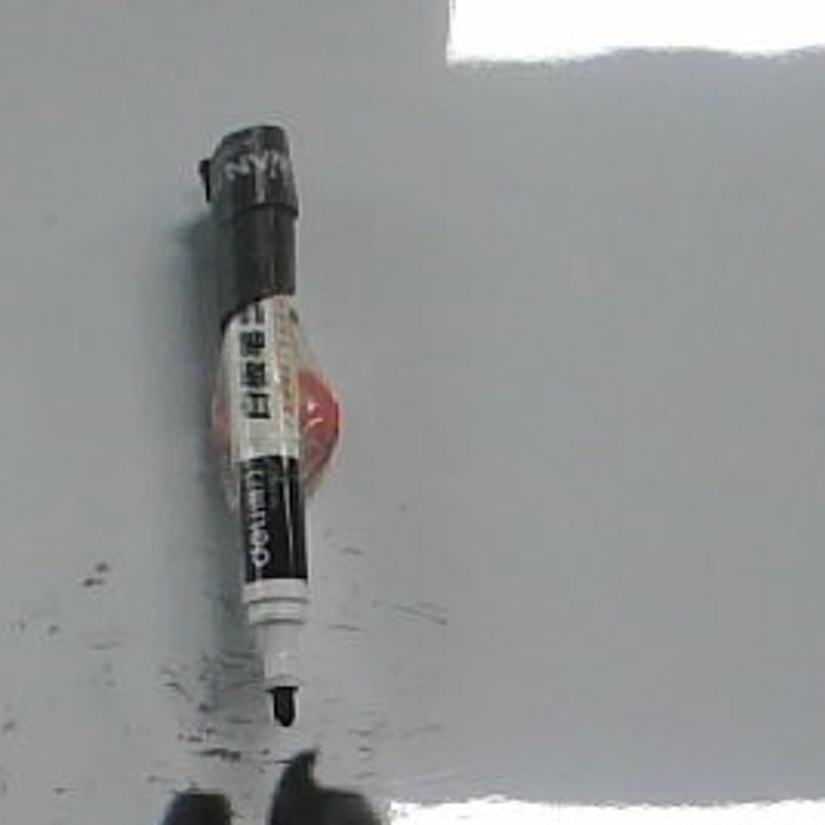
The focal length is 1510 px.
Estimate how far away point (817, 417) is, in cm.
35.7
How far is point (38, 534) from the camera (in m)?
0.352
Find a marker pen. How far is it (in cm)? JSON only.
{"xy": [250, 177], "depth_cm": 34.1}
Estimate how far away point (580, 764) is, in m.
0.340
